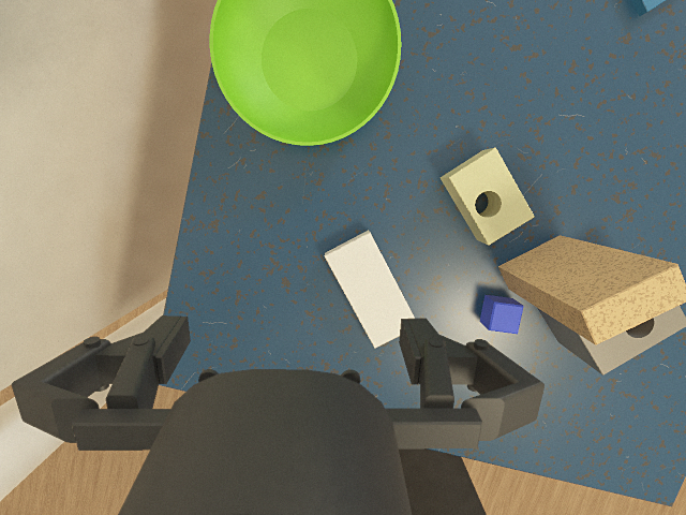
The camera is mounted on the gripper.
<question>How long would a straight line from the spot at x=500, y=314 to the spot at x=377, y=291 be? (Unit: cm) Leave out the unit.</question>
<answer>11.5</answer>
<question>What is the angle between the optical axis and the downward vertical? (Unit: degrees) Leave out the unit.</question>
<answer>10</answer>
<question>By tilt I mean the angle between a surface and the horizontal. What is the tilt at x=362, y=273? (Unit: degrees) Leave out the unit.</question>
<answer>0</answer>
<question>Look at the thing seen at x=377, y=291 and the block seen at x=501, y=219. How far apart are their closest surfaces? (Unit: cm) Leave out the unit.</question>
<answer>8.2</answer>
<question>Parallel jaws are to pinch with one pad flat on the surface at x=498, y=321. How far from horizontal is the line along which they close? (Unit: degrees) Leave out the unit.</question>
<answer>90</answer>
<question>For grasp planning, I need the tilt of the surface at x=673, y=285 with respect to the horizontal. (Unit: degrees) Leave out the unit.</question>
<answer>0</answer>
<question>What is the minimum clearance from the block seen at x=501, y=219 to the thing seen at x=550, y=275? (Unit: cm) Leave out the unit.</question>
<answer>3.4</answer>
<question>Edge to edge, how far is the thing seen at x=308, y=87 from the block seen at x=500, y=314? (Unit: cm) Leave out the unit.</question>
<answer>19.8</answer>
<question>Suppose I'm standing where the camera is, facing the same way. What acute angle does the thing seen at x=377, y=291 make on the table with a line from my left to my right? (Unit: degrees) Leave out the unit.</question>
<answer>62</answer>
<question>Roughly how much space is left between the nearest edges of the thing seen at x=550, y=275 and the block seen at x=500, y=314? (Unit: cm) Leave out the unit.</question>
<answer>0.8</answer>
